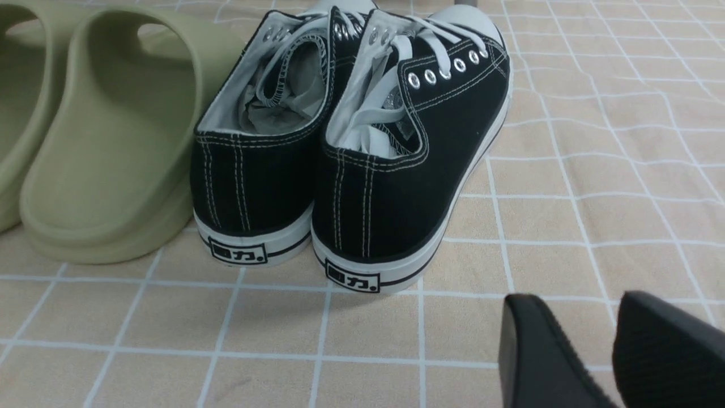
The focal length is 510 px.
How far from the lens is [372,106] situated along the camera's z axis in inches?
9.27

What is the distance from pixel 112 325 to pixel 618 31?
50.9 centimetres

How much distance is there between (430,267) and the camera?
0.293 meters

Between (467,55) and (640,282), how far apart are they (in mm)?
157

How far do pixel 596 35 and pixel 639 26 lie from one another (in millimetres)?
53

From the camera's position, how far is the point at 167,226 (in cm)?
29.7

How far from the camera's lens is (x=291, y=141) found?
0.764 feet

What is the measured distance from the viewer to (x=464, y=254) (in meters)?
0.300

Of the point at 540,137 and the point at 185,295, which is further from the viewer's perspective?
the point at 540,137

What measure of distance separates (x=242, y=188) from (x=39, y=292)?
136mm

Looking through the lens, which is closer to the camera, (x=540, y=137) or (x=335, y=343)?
(x=335, y=343)

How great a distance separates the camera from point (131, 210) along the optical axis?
27.5 cm

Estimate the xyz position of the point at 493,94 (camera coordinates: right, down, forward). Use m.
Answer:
(0.062, -0.062, 0.268)

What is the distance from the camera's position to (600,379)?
24.3 cm

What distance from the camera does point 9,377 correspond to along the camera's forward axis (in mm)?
242

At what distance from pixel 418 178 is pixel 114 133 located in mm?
222

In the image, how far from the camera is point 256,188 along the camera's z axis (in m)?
0.243

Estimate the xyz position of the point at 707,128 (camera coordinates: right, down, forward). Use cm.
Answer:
(25.2, -6.4, 38.9)

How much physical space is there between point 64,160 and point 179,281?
106 mm

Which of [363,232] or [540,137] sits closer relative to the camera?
[363,232]

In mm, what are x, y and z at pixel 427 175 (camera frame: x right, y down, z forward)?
(24, -17, 231)
